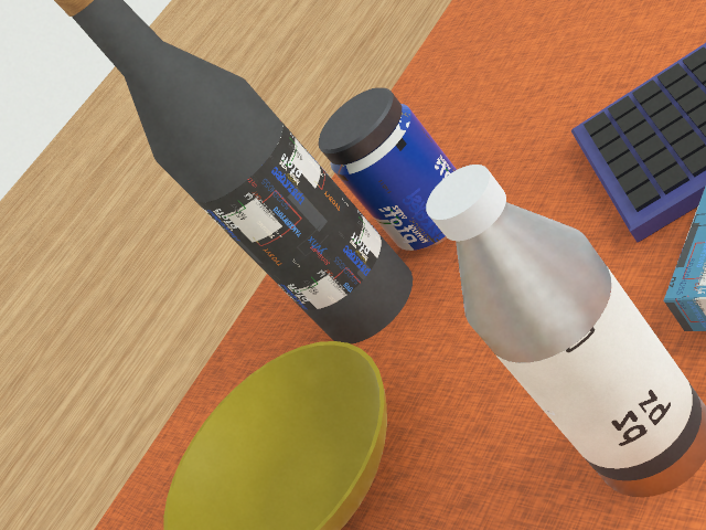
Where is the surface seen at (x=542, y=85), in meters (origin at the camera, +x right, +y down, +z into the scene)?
(0.148, -0.140, 0.788)

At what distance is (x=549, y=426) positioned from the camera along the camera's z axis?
1.795 feet

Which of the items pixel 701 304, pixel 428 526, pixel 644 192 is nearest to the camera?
pixel 701 304

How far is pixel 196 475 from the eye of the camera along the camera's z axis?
662mm

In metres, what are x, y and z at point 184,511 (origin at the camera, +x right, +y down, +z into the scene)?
(-0.106, 0.156, 0.641)

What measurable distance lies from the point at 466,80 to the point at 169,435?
0.39 m

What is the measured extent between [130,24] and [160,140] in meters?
0.07

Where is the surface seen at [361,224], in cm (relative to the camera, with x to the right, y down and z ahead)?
(0.6, -2.7, 68.4)

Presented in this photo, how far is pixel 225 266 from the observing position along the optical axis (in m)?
2.98

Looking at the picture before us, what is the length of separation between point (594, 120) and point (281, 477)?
316mm

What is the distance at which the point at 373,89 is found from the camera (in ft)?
2.33

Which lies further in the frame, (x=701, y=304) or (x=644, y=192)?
(x=644, y=192)

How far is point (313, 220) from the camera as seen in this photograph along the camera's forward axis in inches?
25.69

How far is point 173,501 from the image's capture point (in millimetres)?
643

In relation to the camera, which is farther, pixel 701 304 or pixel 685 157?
pixel 685 157

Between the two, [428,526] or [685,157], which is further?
[685,157]

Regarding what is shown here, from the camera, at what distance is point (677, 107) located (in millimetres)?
641

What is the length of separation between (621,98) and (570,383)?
316 millimetres

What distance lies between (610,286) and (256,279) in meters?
2.41

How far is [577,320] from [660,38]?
15.48 inches

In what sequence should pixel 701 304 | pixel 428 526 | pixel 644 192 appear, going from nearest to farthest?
pixel 701 304 → pixel 428 526 → pixel 644 192

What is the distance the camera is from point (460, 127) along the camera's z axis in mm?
822

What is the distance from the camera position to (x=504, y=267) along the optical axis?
16.00 inches
